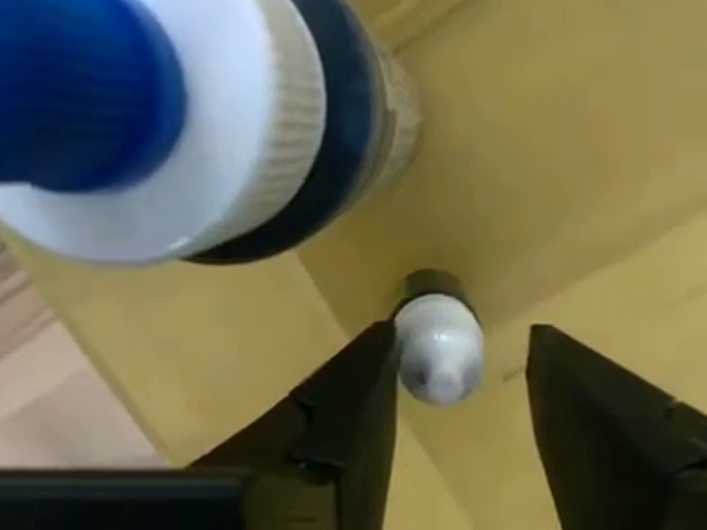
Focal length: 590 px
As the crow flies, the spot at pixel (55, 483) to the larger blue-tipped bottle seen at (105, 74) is 0.024 m.
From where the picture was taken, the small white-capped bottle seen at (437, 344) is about 0.103 m away.
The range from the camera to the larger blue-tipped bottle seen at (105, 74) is 0.036 m.
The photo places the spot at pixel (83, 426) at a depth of 0.166 m.
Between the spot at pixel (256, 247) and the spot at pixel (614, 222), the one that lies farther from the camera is the spot at pixel (614, 222).
